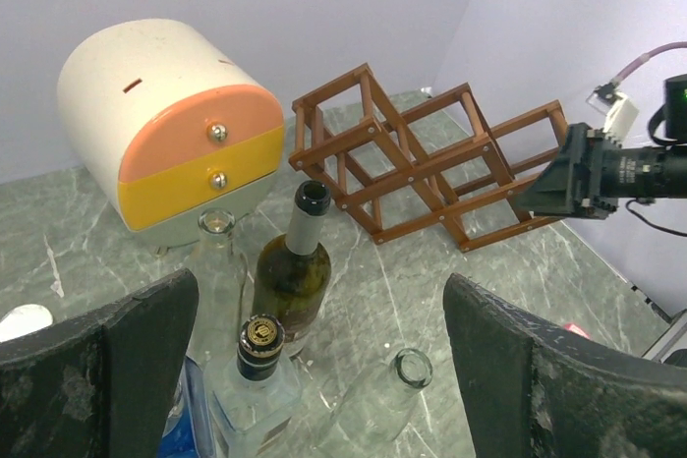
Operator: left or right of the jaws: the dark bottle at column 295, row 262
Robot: left
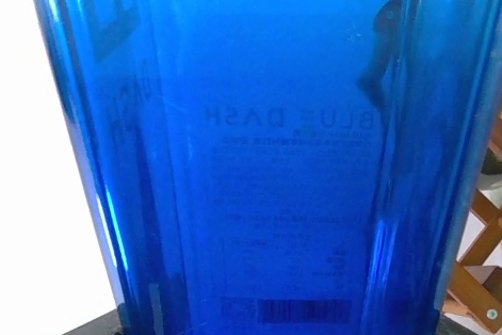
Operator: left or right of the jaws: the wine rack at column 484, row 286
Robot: right
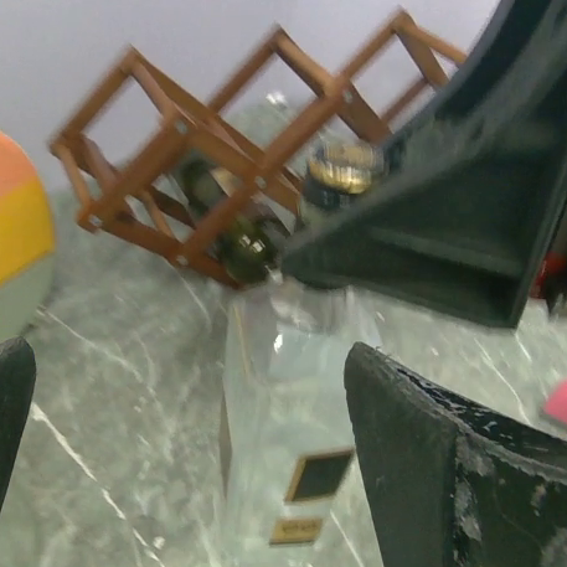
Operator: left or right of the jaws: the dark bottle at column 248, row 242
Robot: right
